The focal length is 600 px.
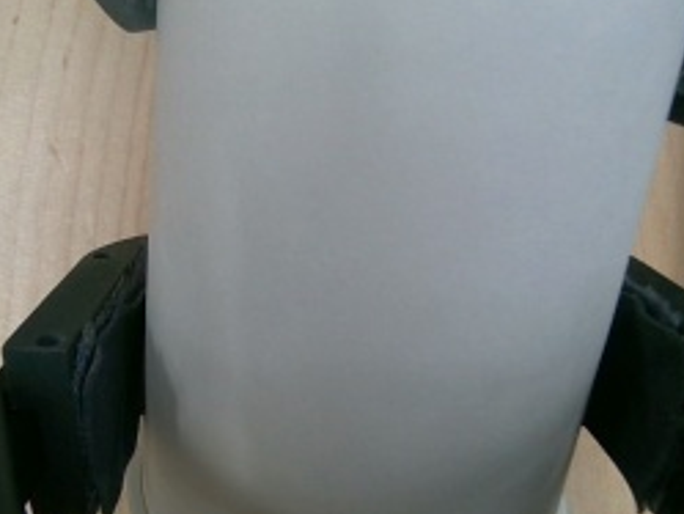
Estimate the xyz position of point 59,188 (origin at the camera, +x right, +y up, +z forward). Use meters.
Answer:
(-0.072, 0.018, 0.146)

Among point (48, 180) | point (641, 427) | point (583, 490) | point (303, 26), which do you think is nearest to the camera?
point (303, 26)

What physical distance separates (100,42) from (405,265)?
14.2 centimetres

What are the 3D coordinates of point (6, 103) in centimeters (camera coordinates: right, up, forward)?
(-8.7, 4.0, 14.8)

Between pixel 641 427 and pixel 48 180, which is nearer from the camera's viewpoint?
pixel 641 427

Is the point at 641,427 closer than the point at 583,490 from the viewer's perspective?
Yes

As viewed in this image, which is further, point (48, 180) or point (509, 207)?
point (48, 180)

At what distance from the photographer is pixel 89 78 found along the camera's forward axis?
15.5 centimetres

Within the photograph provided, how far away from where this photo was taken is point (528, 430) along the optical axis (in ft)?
0.20

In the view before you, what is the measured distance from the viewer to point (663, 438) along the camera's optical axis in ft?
0.22

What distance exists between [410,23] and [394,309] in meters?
0.02

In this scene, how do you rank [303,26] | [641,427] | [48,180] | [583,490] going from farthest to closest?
[583,490] → [48,180] → [641,427] → [303,26]

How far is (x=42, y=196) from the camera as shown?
145 millimetres

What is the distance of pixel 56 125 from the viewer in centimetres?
15.0

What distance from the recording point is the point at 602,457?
0.559ft

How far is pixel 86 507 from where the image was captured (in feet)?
0.20

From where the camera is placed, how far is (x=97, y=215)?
14.7cm

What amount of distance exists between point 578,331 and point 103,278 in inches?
2.21

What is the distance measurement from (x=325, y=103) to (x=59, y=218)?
11.9 cm

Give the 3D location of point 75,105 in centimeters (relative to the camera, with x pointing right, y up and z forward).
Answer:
(-7.0, 4.0, 15.3)

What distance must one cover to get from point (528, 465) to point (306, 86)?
4.5cm

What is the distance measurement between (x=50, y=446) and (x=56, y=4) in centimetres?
14.2

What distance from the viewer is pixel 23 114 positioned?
14.8 centimetres
